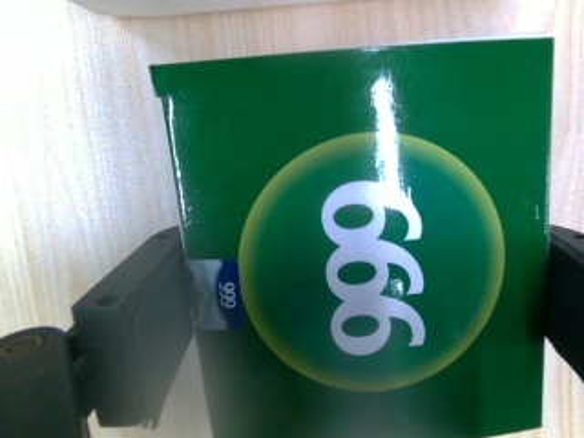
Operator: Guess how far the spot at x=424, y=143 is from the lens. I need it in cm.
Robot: It's about 7.3cm away.
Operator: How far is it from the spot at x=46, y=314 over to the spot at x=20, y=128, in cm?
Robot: Roughly 7.4cm.
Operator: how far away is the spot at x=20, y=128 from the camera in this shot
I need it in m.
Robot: Roughly 0.155m from the viewpoint.
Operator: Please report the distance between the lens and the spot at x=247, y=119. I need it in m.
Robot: Looks like 0.074m.
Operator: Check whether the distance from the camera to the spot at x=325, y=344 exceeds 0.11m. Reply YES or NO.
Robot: NO.
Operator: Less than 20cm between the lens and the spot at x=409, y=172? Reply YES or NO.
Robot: YES.
